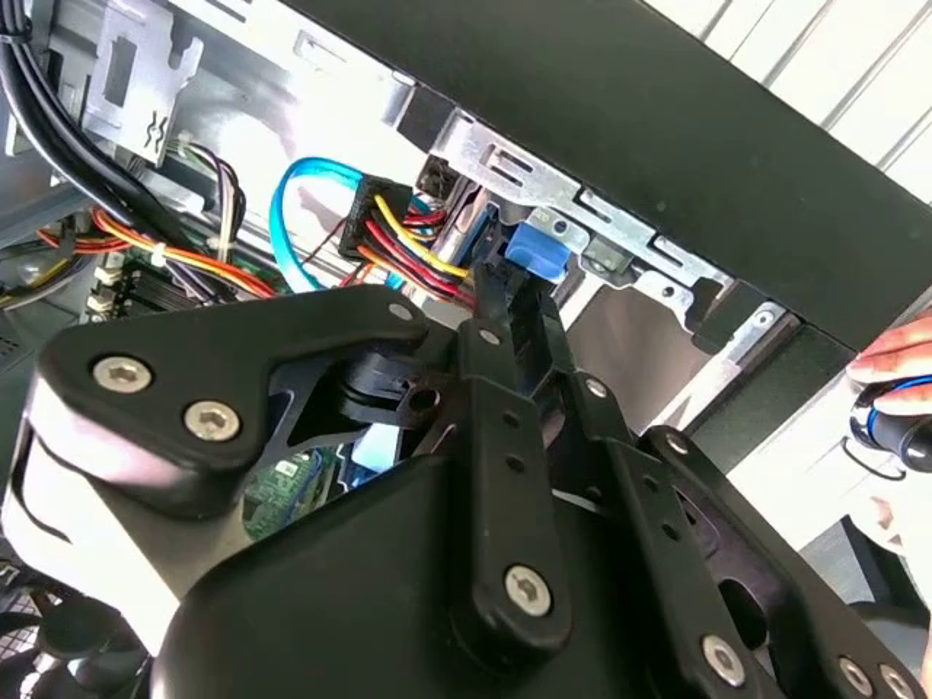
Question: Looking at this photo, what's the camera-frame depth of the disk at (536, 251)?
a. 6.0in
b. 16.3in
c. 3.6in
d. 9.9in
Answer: a

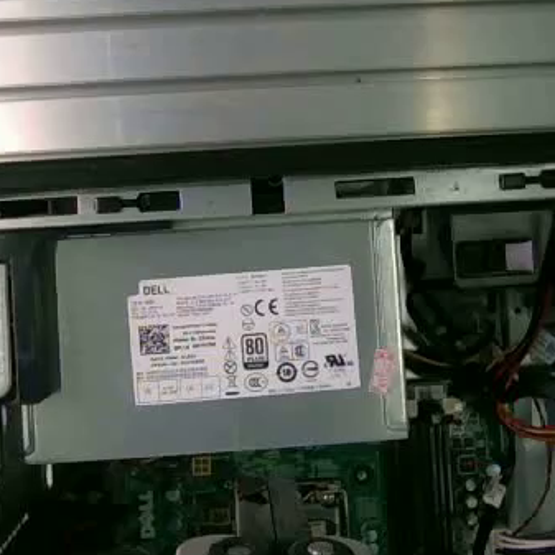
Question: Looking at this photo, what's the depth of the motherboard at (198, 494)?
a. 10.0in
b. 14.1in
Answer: b

